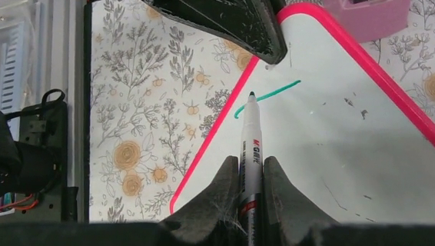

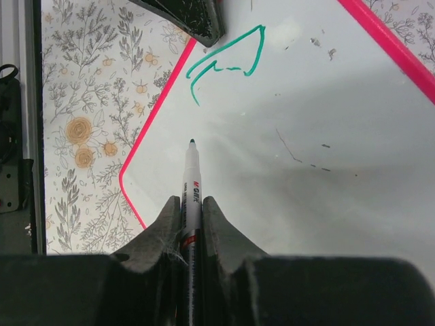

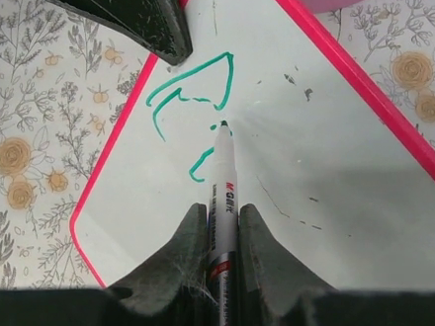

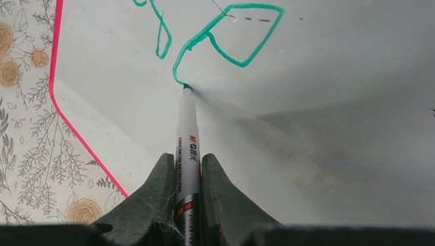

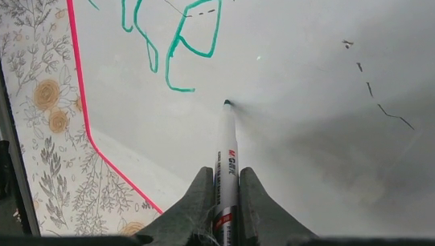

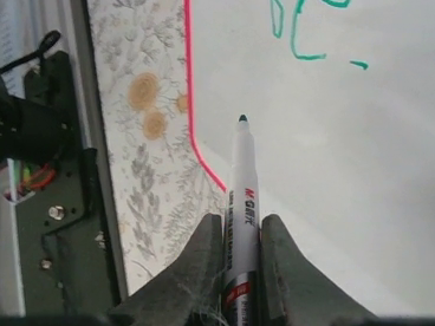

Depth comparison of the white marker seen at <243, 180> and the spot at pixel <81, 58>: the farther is the spot at pixel <81, 58>.
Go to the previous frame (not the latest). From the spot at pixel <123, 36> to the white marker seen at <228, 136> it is 125mm.
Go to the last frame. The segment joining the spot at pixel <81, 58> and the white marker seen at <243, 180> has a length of 473mm.
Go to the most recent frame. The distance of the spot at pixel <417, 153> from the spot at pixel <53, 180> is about 427mm.
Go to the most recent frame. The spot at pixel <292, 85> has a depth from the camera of 266mm.
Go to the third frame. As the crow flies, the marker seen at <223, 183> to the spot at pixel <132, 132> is 126mm.
